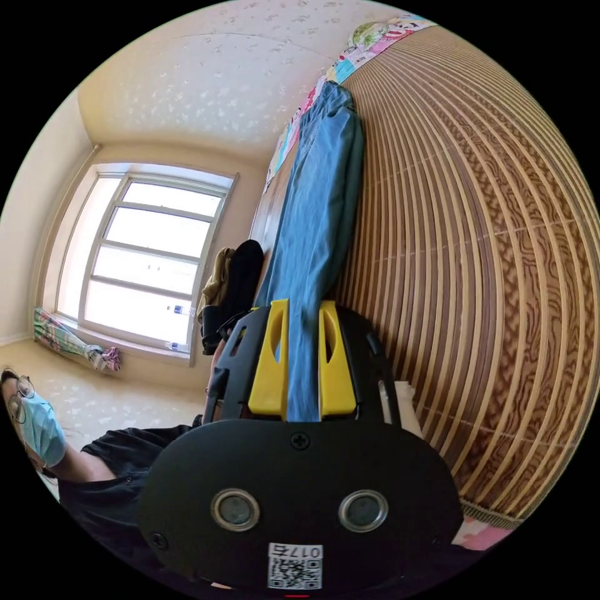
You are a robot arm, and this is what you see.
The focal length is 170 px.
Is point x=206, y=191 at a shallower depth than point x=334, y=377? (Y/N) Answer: N.
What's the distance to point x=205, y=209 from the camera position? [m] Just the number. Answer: 1.40
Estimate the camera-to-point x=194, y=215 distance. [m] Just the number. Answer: 1.33
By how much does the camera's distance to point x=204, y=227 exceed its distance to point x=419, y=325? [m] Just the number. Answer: 1.31
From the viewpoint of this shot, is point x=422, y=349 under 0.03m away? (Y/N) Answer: N.
